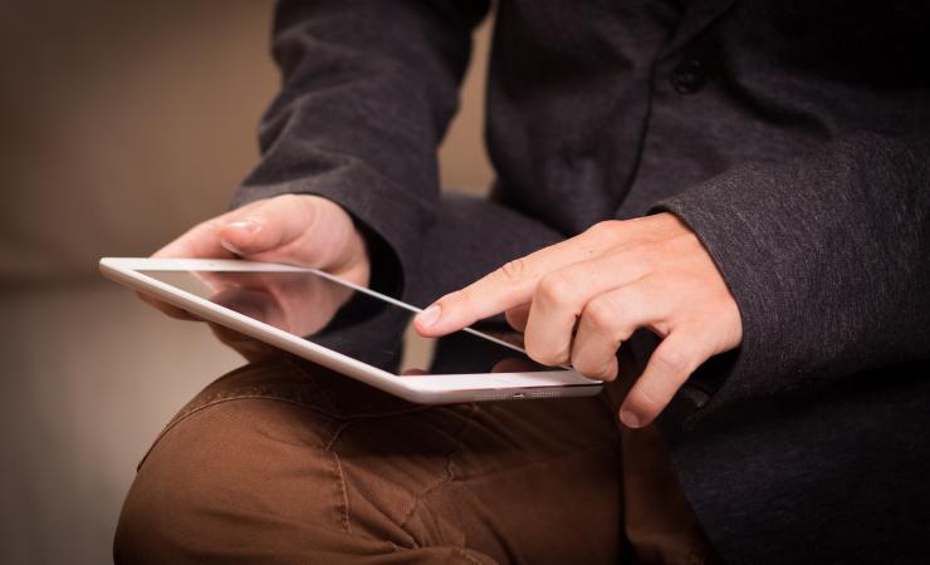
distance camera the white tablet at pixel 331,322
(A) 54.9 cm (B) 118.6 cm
A

